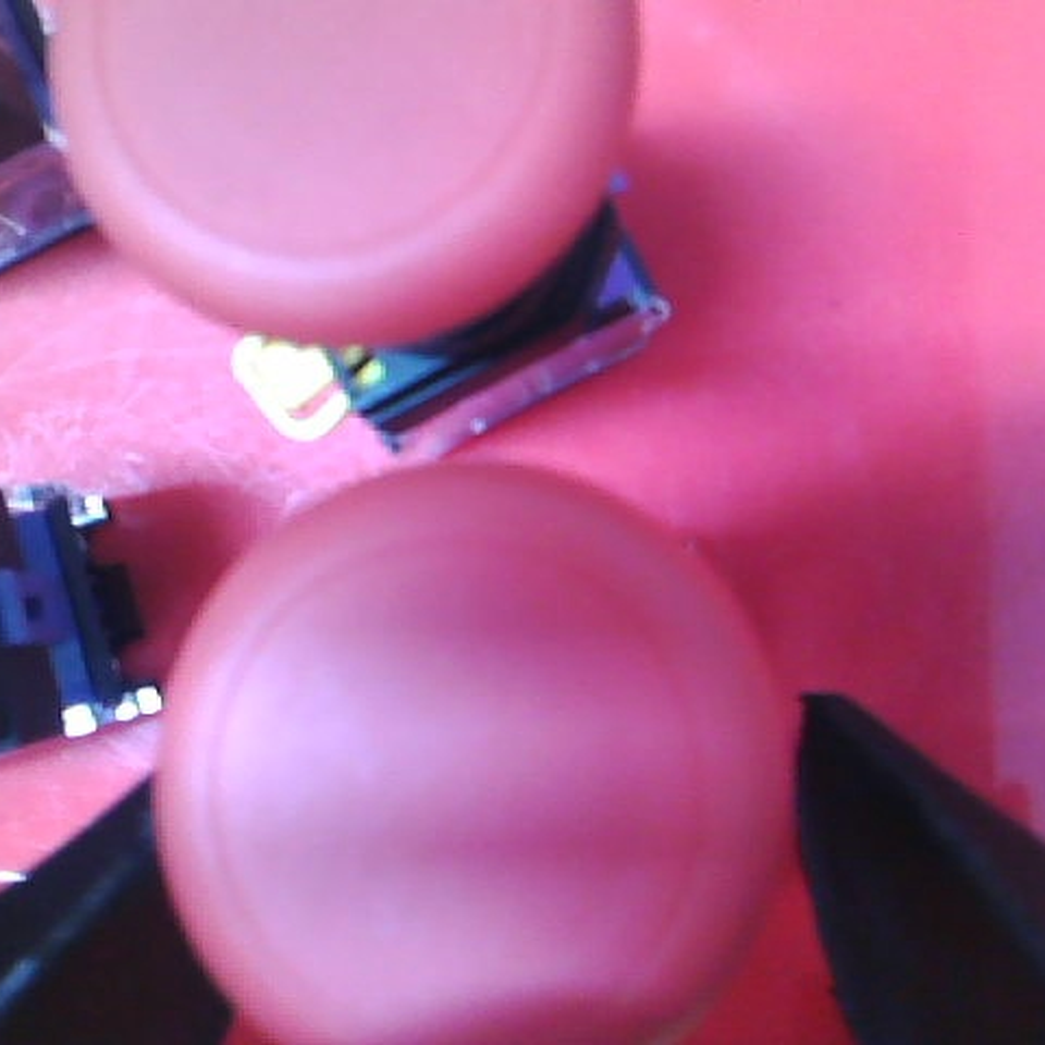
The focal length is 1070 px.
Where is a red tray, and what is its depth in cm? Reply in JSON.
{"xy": [915, 327], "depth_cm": 13.8}
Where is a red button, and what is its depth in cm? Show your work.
Pixel: (473, 752)
Opposite edges: (160, 754), (793, 754)
Span in the image = 793 - 160 = 633 px
Actual span ≈ 3.9 cm
Distance from the camera = focal length × actual span / span in the image = 1070 × 3.9 / 633 = 6.6 cm
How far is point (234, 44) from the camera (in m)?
0.07
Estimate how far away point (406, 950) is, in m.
0.06
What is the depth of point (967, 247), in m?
0.14
